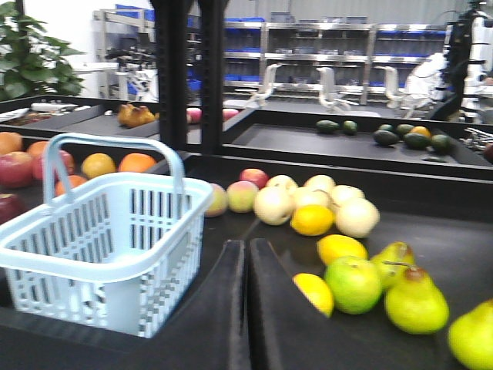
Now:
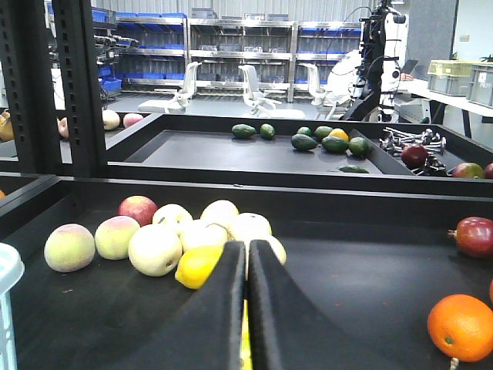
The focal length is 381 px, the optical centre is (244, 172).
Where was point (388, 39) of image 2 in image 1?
[475, 43]
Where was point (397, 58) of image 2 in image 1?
[484, 61]
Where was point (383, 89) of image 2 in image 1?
[466, 92]
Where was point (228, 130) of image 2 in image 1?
[313, 125]
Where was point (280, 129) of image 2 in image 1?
[362, 125]
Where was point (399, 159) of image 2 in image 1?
[480, 156]
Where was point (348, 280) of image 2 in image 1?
[430, 242]
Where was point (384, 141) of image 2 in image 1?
[465, 140]
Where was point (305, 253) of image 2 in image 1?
[391, 221]
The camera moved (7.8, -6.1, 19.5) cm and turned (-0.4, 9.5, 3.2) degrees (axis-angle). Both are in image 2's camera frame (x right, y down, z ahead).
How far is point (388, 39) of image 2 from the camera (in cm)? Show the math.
In image 1: (475, 43)
Lens distortion: small
Corrected for the turn = (475, 43) rotated by (0.4, -9.5, -3.2) degrees = (389, 40)
Parallax in x = 389 - 388 = 1 px, too small to triangulate
Depth by eye ≈ 224.6 cm
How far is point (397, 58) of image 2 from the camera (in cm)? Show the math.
In image 1: (484, 61)
Lens distortion: small
Corrected for the turn = (484, 61) rotated by (0.4, -9.5, -3.2) degrees = (398, 57)
Parallax in x = 398 - 397 = 1 px, too small to triangulate
Depth by eye ≈ 221.8 cm
